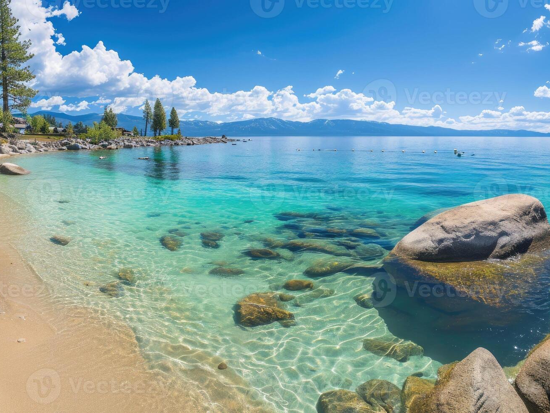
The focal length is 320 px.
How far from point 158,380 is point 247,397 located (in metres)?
1.57

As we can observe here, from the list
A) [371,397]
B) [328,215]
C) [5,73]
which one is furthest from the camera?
[5,73]

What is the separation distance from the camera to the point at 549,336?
688cm

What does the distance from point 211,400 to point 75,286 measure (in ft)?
17.9

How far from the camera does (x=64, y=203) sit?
1741 cm

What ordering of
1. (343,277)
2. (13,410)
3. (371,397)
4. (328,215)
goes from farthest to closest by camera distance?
(328,215) > (343,277) > (371,397) > (13,410)

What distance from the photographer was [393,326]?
7.80 metres

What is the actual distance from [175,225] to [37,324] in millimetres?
8720

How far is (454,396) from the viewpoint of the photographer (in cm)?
473

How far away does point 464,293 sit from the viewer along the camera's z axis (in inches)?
343

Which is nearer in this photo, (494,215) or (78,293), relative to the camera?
(78,293)

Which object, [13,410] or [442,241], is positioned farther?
[442,241]

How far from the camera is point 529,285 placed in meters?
9.47

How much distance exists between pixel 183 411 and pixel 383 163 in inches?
2255

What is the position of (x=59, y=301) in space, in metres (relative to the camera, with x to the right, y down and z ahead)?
(-5.35, 2.34, 7.44)

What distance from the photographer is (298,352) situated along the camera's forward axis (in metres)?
6.73

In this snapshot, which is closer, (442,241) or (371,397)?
(371,397)

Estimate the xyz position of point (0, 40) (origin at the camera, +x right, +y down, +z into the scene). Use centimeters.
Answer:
(-4872, -2939, 5217)

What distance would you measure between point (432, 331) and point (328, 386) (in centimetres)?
311

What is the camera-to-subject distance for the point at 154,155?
61622 millimetres

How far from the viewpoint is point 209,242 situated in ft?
41.7

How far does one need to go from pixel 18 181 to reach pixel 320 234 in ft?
78.1

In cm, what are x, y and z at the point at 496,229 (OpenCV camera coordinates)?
(682, 71, 1077)
